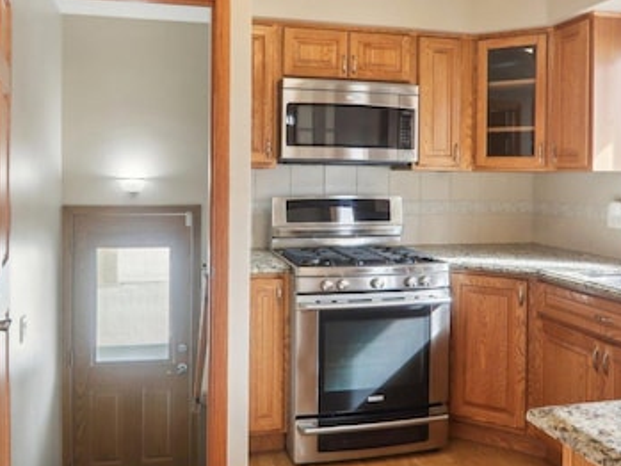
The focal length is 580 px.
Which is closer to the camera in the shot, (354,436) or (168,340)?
(354,436)

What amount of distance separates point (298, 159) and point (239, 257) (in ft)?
2.41

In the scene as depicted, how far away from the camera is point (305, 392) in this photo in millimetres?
2734

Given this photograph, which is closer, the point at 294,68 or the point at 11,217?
the point at 11,217

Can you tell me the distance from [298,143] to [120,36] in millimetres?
2009

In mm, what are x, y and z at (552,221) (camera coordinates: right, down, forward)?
(1473, -79, 3543)

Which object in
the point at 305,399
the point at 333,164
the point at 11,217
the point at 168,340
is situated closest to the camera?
the point at 11,217

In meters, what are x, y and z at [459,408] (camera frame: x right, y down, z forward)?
(0.75, 0.87, 2.99)

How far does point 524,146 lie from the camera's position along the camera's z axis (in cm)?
312

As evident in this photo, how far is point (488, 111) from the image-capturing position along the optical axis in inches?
126

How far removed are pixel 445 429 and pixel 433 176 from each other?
1.43 m

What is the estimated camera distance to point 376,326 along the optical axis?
2795 mm

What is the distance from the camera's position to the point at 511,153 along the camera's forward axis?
10.3 feet

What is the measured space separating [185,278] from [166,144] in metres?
1.00

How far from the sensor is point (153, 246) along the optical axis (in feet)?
13.8

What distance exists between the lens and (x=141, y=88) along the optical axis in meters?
4.18

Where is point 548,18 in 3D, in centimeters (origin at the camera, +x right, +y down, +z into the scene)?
(127, -115, 300)

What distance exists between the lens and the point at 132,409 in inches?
165

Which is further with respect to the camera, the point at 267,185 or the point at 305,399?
the point at 267,185

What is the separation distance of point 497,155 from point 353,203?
2.78 feet

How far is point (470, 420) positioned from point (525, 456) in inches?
11.3

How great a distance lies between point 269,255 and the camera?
3082mm

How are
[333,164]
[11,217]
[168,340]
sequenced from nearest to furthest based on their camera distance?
[11,217] → [333,164] → [168,340]
